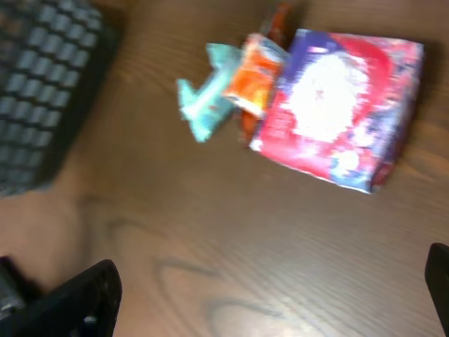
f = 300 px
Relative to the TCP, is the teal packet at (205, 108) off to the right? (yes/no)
no

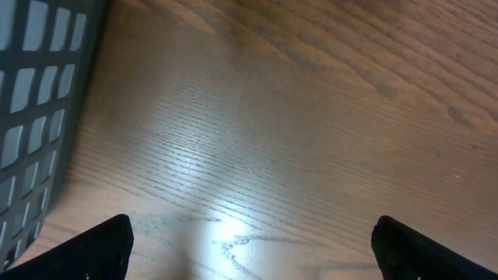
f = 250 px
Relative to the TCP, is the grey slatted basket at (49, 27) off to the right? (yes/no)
no

